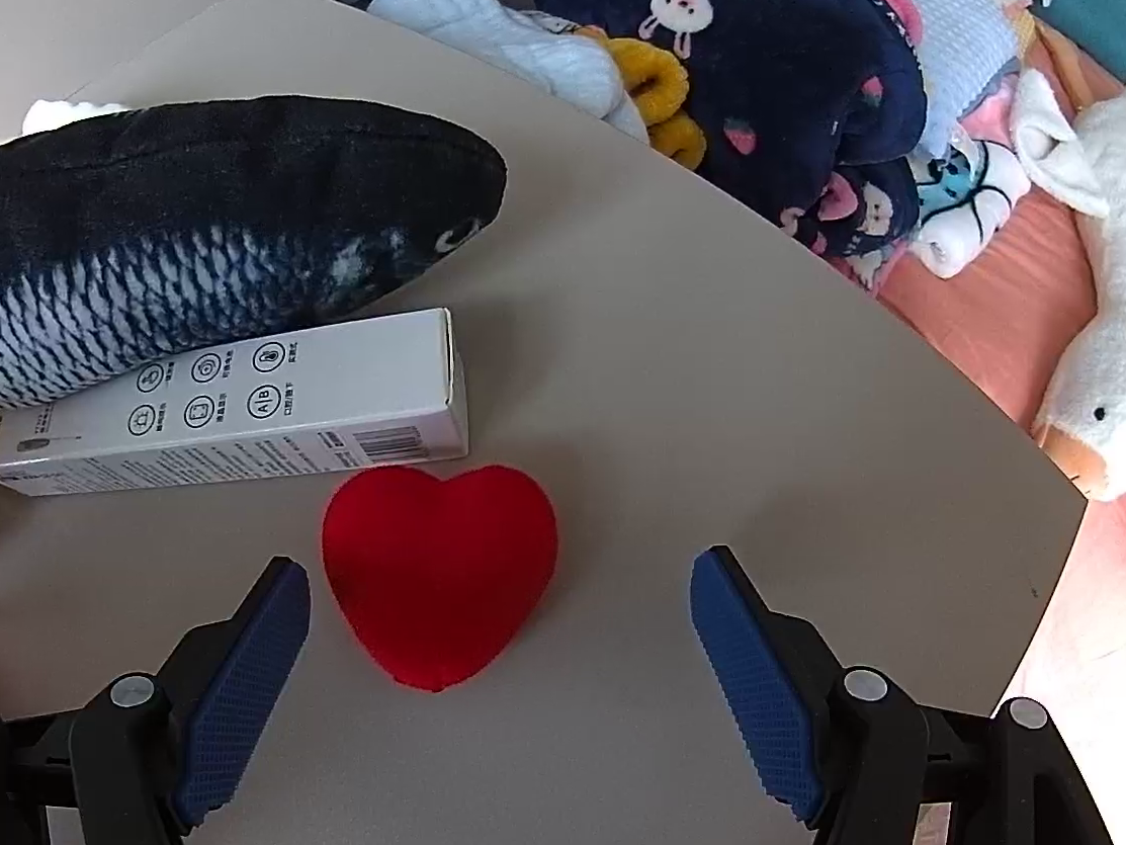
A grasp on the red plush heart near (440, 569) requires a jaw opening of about 1.7in.
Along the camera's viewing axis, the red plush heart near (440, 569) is 4.5in out.
